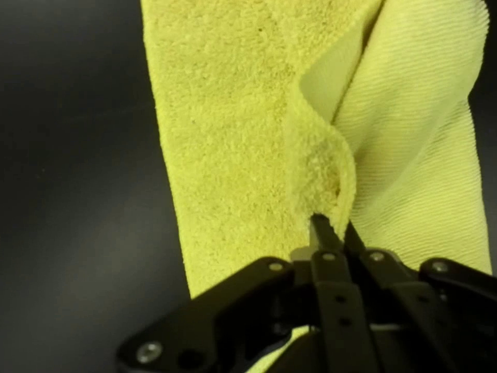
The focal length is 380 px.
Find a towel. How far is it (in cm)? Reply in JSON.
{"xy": [312, 88], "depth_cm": 15.9}
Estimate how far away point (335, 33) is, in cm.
16.8
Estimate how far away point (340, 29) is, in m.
0.17
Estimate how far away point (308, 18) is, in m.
0.17
